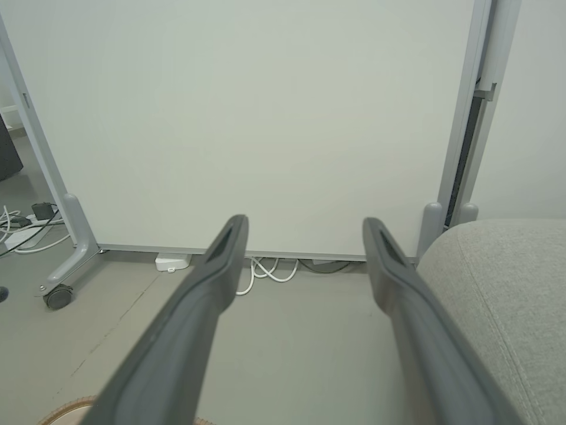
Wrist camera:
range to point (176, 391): 60 mm
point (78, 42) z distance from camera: 621 mm
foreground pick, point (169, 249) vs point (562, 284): point (562, 284)
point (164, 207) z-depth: 791 mm
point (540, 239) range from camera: 317 mm
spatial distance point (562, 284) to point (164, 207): 800 mm
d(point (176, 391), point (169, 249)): 861 mm
